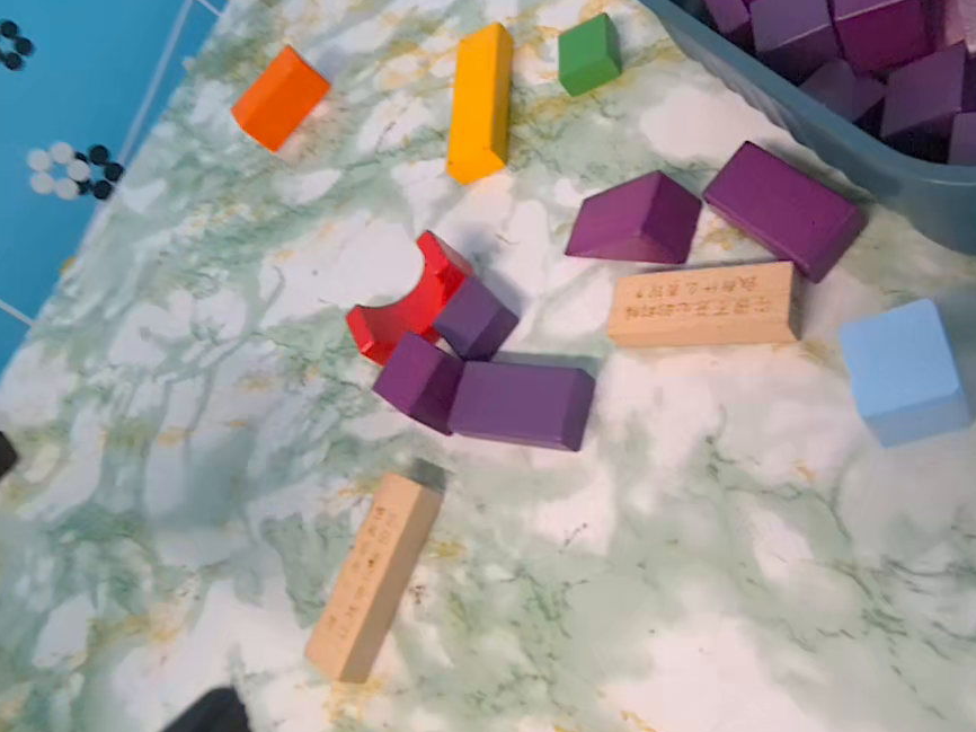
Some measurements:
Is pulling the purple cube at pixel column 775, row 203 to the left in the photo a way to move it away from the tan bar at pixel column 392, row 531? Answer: No
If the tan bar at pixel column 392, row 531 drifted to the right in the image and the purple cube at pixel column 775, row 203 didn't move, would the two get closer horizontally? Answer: Yes
